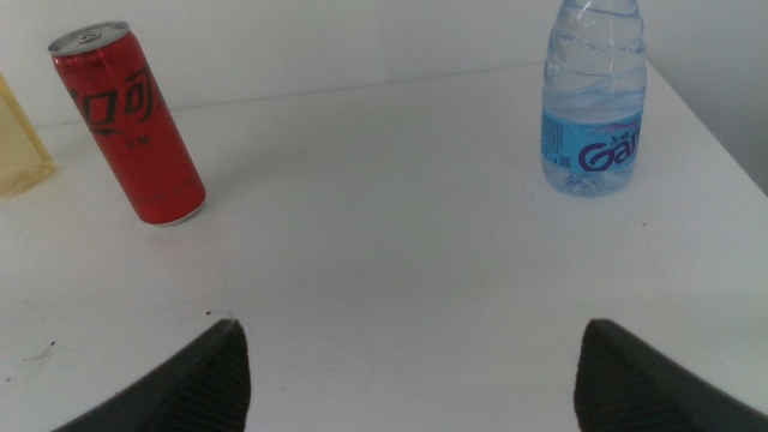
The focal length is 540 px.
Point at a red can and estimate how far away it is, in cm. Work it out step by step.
Location: (100, 61)
Edge pixels: (83, 27), (180, 221)
Size in the image = √((180 − 83)² + (221 − 27)²) = 217 px
Physical size ≈ 15.5 cm
Depth = focal length × physical size ÷ size in the image = 540 × 15.5 ÷ 217 = 38.6 cm
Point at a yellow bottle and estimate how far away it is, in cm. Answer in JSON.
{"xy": [25, 157], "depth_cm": 52.7}
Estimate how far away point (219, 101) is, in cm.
63.4
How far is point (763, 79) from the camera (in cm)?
58.6
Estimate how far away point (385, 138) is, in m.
0.503
